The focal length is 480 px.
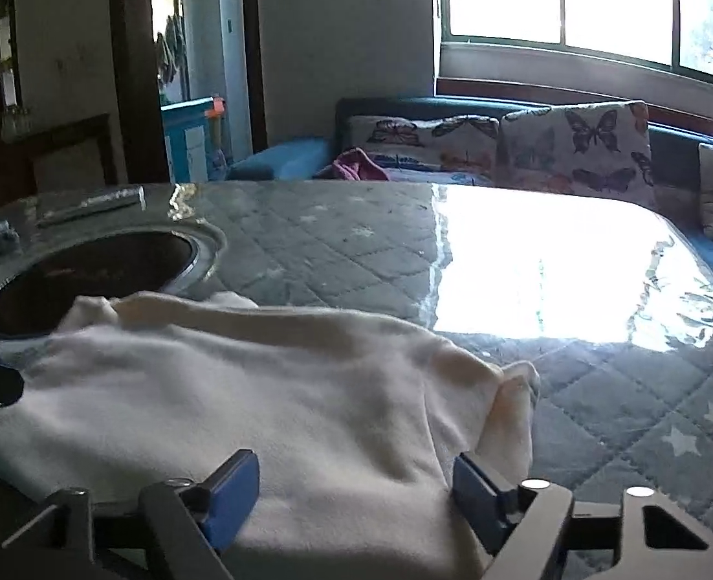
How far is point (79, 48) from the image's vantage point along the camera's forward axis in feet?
6.965

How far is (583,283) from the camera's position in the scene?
0.362m

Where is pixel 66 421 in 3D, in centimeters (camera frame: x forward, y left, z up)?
(18.6, 13.4, -5.7)

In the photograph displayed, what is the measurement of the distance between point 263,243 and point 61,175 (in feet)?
8.612

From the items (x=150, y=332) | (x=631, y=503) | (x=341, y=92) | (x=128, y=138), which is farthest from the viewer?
(x=128, y=138)

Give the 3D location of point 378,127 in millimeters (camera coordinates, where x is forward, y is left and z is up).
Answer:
(1865, -86, 653)

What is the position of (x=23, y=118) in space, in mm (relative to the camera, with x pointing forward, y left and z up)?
(2152, 1878, 1043)

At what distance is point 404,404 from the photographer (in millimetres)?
191

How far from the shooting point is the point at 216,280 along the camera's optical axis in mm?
379

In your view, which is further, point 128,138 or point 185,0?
point 185,0

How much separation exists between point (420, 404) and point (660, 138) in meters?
2.057

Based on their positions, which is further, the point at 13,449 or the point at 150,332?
the point at 150,332

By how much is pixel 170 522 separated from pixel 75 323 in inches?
9.50

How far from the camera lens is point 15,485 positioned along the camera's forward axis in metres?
0.162

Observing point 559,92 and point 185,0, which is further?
point 185,0

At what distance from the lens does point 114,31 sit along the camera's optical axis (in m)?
2.076

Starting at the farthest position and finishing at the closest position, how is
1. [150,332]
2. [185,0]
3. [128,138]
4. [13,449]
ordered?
1. [185,0]
2. [128,138]
3. [150,332]
4. [13,449]

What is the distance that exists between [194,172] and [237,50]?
152.1 cm

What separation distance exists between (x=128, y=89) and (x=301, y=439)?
8.757 ft

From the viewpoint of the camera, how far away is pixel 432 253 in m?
0.415

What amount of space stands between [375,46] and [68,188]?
187.7 centimetres

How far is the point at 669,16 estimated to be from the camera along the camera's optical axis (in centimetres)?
205.8

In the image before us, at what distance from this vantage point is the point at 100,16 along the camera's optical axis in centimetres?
203.5
